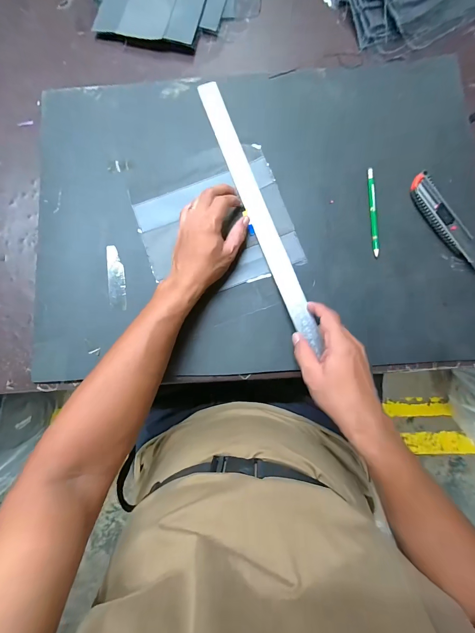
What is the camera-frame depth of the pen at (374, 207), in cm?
42.4
